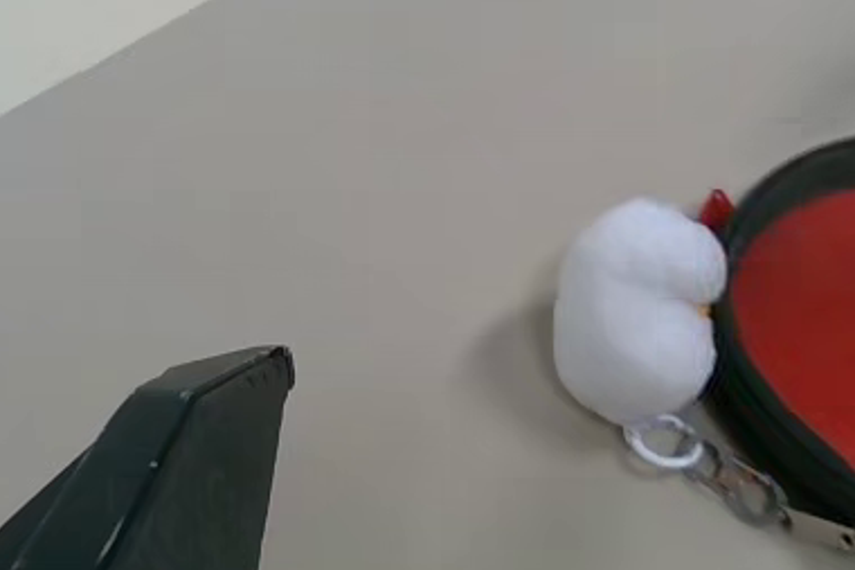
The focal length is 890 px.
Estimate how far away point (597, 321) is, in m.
0.240
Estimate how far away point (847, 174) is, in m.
0.312
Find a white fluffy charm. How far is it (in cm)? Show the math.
Pixel: (640, 280)
Opposite edges: (623, 424), (652, 201)
Apparent span = sqrt((652 - 623)^2 + (424 - 201)^2) = 225 px
Physical span: about 6.2 cm
Depth = focal length * physical span / apparent span = 890 * 6.2 / 225 = 24.5 cm
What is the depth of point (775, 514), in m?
0.227
